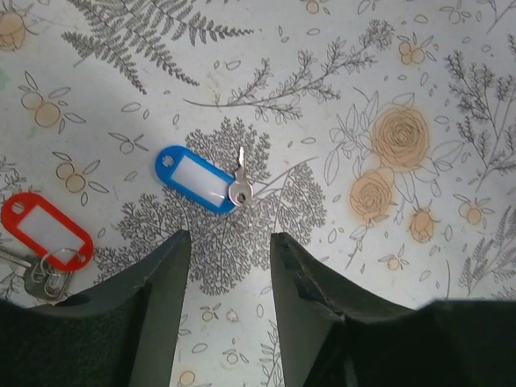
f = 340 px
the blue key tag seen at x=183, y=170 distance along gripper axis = 0.046 metres
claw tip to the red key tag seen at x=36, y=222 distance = 0.098 metres
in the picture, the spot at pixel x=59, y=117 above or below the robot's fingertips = above
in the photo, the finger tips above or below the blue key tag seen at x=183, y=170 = below
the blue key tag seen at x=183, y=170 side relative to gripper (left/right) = left
